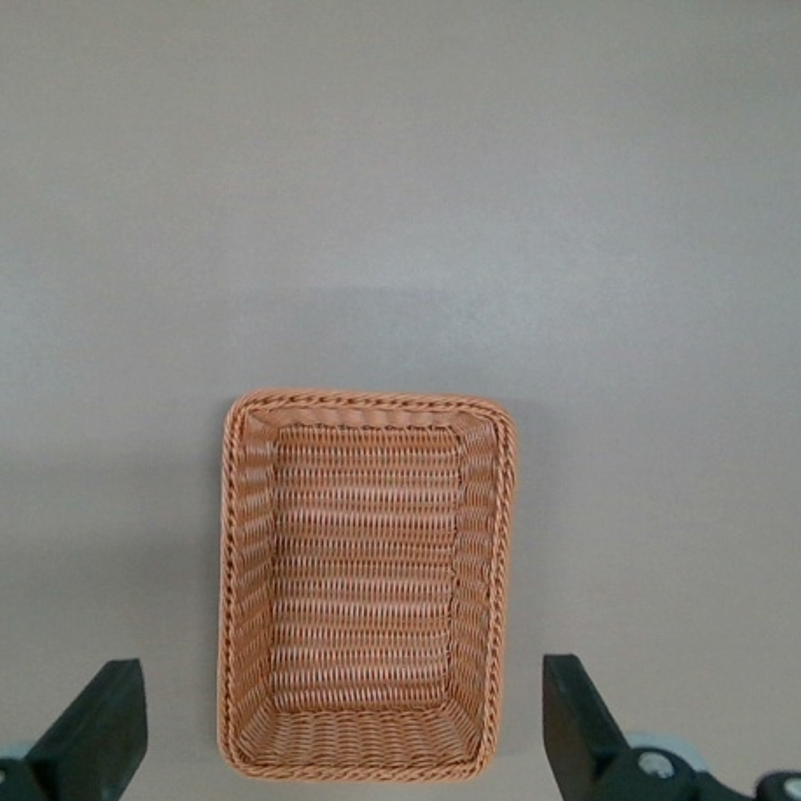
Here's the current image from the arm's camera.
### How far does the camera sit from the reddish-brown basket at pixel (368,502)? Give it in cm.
62.5 cm

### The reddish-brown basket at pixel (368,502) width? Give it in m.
0.241 m

